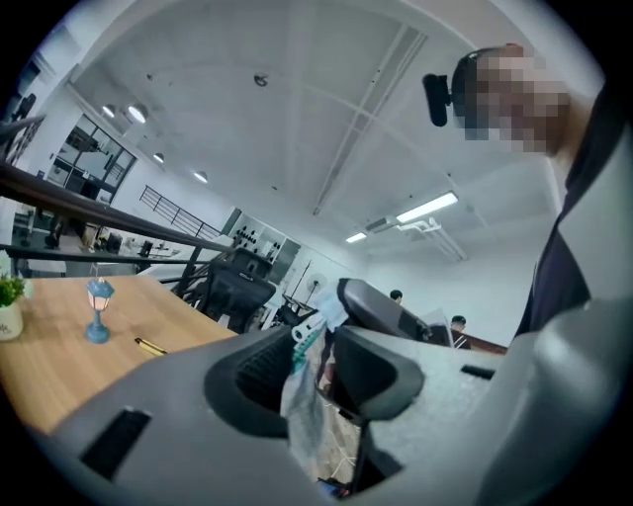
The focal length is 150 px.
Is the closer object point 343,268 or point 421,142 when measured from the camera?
point 421,142

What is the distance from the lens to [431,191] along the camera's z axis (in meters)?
2.143

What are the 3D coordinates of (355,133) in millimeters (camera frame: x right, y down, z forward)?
(631, -1851, 1919)

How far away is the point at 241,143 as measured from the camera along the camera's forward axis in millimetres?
3264

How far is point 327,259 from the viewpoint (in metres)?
5.479

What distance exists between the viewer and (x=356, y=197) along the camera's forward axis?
139.07 inches

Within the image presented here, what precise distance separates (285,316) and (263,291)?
1.278 meters

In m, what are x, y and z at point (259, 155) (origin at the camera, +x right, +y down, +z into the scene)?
(-1.546, -2.715, 3.602)

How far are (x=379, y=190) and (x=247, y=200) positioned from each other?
4570 millimetres

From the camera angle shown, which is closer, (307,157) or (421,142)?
(421,142)

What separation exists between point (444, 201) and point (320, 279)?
4383mm

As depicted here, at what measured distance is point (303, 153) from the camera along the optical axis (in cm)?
294.5

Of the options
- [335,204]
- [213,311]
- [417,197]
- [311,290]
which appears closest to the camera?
[213,311]

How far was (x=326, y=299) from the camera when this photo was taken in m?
0.116

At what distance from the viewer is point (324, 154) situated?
8.937 ft

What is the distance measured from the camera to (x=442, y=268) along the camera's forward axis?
109.05 inches

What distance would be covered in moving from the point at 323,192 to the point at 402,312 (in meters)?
4.132
